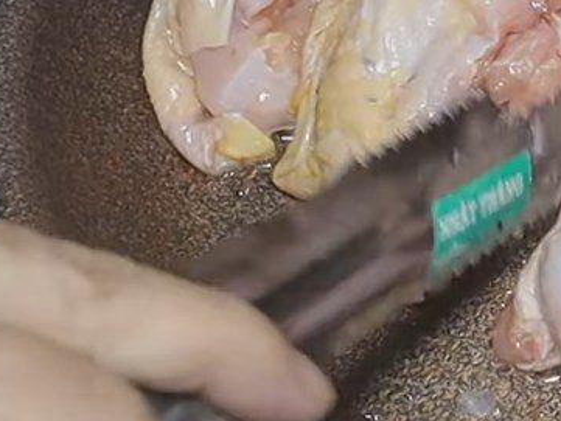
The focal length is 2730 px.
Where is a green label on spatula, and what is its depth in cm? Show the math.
Pixel: (480, 210)
Endpoints: (432, 255), (530, 163)
Size in the image = sqrt((530 - 432)^2 + (255 - 163)^2) = 134 px
Physical size: about 2.6 cm
Depth = focal length * physical size / size in the image = 2730 * 2.6 / 134 = 53.0 cm
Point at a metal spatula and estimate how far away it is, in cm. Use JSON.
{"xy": [381, 241], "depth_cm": 50.3}
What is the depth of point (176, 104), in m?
0.609
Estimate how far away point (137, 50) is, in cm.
62.3
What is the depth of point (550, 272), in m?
0.558
